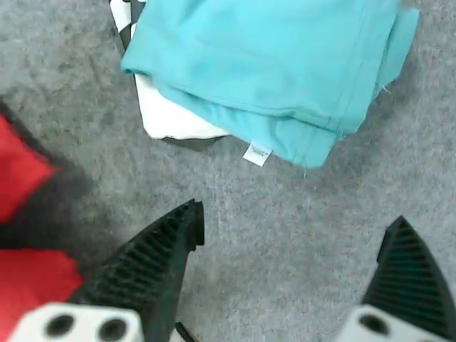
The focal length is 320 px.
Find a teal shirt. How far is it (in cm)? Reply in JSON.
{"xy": [278, 65], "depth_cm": 20.8}
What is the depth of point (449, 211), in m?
0.286
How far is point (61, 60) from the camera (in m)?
0.258
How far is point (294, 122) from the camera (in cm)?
20.9
